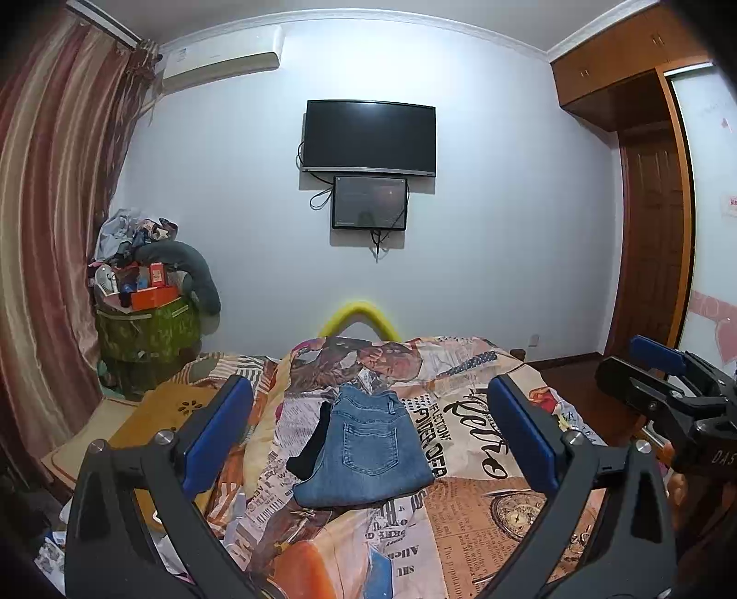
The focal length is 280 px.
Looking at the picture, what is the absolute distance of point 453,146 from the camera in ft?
4.82

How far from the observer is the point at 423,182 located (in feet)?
4.96

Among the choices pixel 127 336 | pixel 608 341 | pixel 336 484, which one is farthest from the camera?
pixel 608 341

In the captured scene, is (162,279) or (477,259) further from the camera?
(477,259)

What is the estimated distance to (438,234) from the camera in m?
1.59

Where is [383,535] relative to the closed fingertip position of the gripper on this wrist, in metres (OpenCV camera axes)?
(0.022, 0.331, 0.191)

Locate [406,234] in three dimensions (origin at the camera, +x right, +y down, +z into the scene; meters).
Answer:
(0.210, -0.359, 1.578)

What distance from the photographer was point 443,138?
145.4 centimetres

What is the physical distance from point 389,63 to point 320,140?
0.71m

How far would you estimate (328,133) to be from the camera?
134.8cm

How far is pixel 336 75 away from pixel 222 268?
136.6 centimetres

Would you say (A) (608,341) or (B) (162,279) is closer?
(B) (162,279)

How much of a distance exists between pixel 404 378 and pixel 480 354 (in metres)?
0.25

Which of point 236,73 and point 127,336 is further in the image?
point 236,73

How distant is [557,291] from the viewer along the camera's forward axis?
1750 mm

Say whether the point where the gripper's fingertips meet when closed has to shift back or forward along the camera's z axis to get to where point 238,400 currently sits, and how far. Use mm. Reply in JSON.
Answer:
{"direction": "back", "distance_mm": 28}

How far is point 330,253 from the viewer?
5.153ft

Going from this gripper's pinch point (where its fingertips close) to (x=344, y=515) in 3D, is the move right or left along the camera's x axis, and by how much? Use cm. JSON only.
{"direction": "left", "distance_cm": 4.3}

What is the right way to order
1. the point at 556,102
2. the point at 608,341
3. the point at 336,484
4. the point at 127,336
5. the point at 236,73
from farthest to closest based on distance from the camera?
the point at 608,341, the point at 556,102, the point at 236,73, the point at 127,336, the point at 336,484

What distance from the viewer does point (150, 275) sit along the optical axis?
113.8cm

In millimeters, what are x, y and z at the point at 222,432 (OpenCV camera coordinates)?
(-55, 51, 87)

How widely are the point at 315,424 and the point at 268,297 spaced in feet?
3.67

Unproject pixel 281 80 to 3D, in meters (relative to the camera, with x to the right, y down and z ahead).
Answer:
(-0.538, -1.327, 1.295)

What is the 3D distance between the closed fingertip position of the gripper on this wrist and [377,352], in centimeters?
77.9

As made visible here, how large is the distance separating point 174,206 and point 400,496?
1879 millimetres

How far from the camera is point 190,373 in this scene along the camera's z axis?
0.88m

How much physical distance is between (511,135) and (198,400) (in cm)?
212.4
